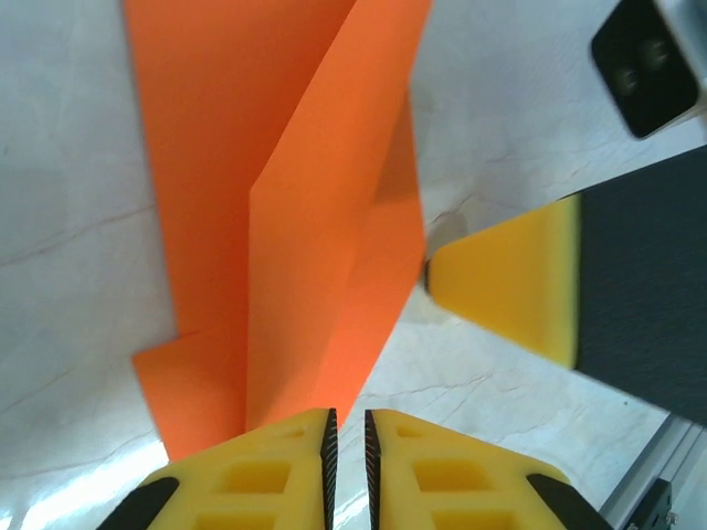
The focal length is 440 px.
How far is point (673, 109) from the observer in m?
0.138

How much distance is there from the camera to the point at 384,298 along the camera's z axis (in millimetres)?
156

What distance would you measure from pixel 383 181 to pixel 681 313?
94mm

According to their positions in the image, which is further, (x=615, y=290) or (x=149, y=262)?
(x=149, y=262)

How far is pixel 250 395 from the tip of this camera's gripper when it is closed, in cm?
4.2

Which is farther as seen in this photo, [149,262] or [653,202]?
[149,262]

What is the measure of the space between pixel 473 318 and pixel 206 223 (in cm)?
7.2

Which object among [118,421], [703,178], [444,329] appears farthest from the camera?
[444,329]

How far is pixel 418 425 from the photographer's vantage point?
79mm

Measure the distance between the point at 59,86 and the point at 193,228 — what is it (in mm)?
41

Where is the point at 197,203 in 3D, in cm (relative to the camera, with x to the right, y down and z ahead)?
(-3.9, -1.6, 11.1)

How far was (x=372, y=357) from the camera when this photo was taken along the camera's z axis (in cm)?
15.4

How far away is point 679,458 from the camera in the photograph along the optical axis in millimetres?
446

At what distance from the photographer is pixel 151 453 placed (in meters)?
0.110

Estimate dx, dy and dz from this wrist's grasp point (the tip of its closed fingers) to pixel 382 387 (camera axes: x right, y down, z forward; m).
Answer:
(0.012, 0.010, 0.068)

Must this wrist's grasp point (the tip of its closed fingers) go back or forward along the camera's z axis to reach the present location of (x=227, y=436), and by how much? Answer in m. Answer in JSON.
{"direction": "forward", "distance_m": 0.029}

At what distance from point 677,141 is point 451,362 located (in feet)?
1.029

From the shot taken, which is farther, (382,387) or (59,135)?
(382,387)

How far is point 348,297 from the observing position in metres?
0.144

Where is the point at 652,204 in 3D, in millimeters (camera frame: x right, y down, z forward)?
(59, -12, 83)

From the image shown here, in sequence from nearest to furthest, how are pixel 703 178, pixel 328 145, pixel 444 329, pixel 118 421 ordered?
pixel 703 178
pixel 118 421
pixel 328 145
pixel 444 329

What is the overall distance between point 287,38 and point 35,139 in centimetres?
7.0

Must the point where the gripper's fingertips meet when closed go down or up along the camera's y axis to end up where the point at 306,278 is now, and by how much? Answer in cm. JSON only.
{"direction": "up", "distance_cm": 3.1}

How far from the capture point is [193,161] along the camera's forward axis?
110 mm

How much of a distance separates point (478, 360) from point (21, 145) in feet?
0.596

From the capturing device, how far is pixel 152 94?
4.03 inches

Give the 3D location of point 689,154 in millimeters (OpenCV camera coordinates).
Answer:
(65, -21, 82)
